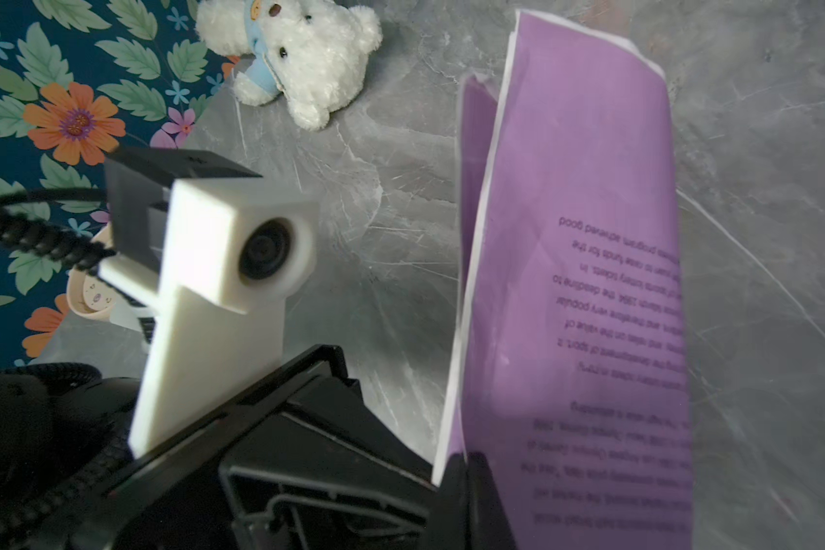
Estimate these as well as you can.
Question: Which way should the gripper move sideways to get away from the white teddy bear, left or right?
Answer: right

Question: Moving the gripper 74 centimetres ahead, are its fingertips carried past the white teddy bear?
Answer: yes

